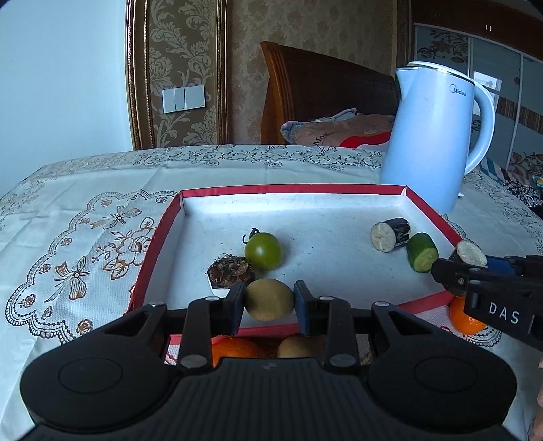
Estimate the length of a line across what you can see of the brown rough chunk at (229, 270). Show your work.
Real span ≈ 3.8 cm
Edges: (207, 275), (252, 266)
Span in pixels = √((252 - 207)² + (275 - 266)²) = 46 px
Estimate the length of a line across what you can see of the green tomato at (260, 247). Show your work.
Real span ≈ 3.9 cm
Edges: (249, 235), (278, 266)
Span in pixels = √((278 - 249)² + (266 - 235)²) = 42 px
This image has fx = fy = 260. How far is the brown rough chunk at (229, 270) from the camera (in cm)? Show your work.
Distance = focal length · real span / span in pixels = 260 · 3.8 / 46 = 21.5 cm
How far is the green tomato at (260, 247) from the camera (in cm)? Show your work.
Distance = focal length · real span / span in pixels = 260 · 3.9 / 42 = 24.1 cm
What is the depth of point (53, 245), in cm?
25.0
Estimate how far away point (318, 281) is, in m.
0.228
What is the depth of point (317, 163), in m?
0.494
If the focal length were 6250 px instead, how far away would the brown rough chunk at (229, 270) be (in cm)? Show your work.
Distance = focal length · real span / span in pixels = 6250 · 3.8 / 46 = 516.3 cm
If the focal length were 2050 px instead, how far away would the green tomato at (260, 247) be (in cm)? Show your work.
Distance = focal length · real span / span in pixels = 2050 · 3.9 / 42 = 190.4 cm
